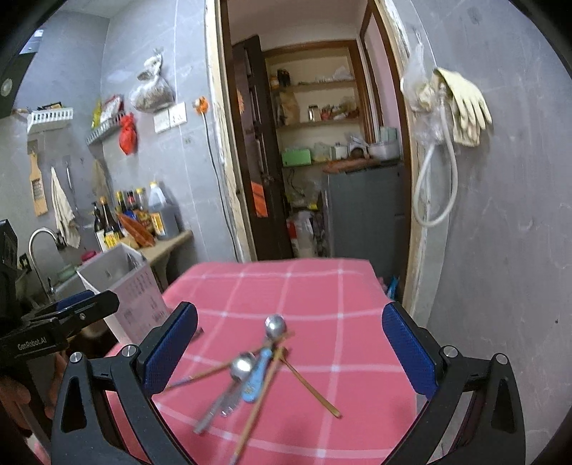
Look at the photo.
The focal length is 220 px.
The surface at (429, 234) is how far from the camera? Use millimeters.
The surface at (429, 234) sits 723 mm from the camera.

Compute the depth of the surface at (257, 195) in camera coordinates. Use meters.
The camera is separated from the surface at (257, 195) by 1.61 m.

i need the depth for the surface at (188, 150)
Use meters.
In this image, the depth of the surface at (188, 150) is roughly 0.76 m.

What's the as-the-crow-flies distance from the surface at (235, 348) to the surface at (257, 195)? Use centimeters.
The surface at (235, 348) and the surface at (257, 195) are 141 cm apart.

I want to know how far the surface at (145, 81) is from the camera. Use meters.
In this image, the depth of the surface at (145, 81) is roughly 0.59 m.

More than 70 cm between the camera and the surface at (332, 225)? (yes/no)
yes

